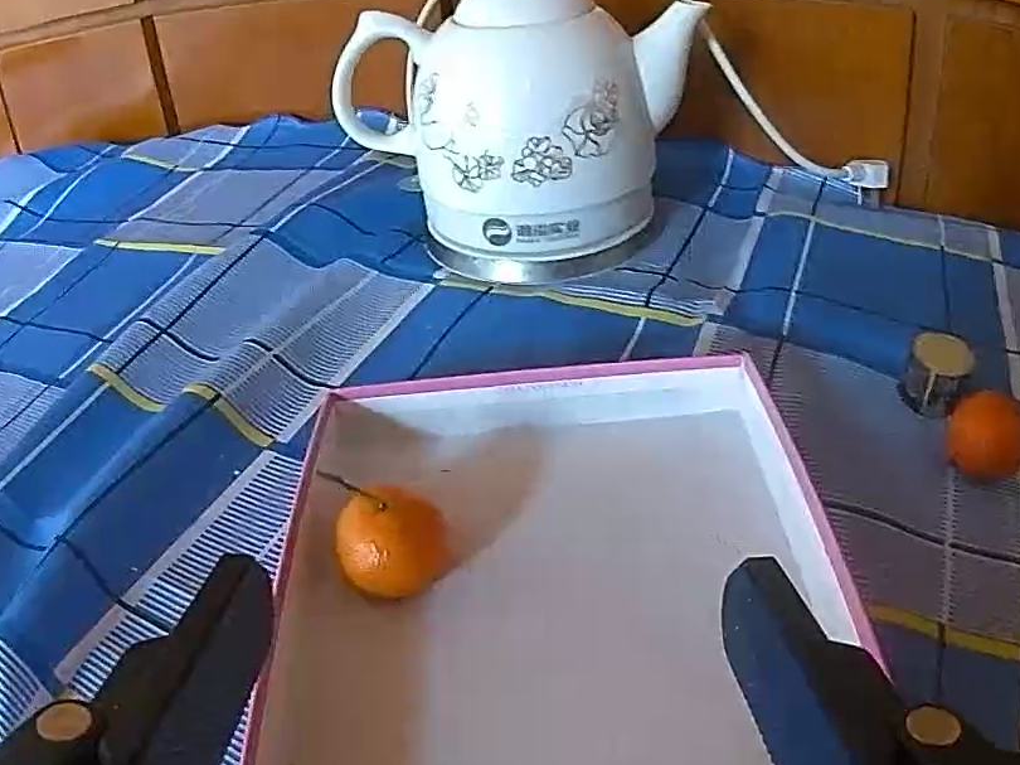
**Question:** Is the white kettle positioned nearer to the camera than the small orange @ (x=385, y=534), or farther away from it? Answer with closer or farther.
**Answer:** farther

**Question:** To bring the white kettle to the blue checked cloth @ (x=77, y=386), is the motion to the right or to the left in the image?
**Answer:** left

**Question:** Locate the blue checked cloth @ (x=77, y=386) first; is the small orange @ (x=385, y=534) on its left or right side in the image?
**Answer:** right

